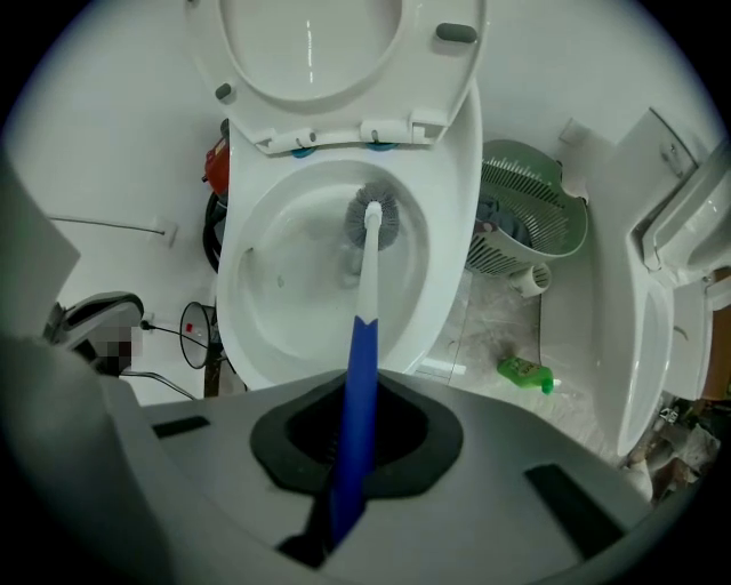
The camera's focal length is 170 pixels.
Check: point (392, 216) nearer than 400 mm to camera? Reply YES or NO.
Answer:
YES
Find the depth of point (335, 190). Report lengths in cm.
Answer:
30.6 cm
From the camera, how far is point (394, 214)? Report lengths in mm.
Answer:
249 mm
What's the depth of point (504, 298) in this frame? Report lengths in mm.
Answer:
524 mm
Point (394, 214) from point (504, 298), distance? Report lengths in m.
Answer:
0.550 m
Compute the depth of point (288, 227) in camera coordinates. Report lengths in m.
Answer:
0.340 m
